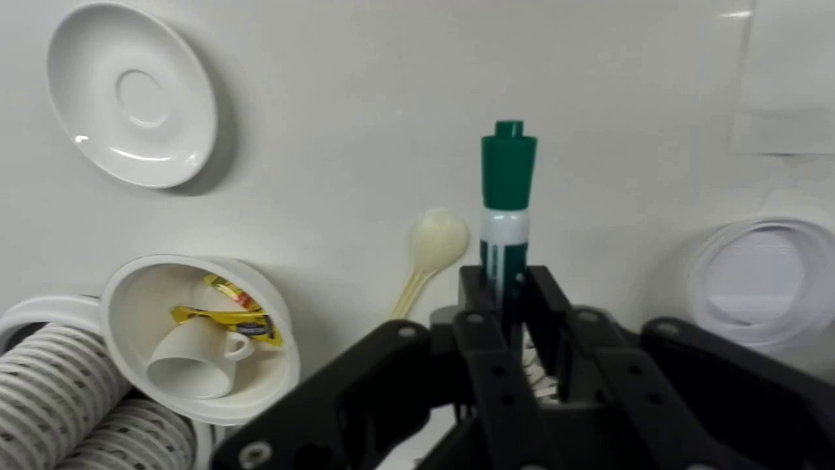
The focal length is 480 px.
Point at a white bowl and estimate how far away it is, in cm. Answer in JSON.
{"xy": [158, 282], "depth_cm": 37.2}
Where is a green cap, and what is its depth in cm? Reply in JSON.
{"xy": [509, 149], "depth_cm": 14.8}
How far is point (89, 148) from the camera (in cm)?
34.6
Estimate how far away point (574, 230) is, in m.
0.33
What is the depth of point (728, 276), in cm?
31.8
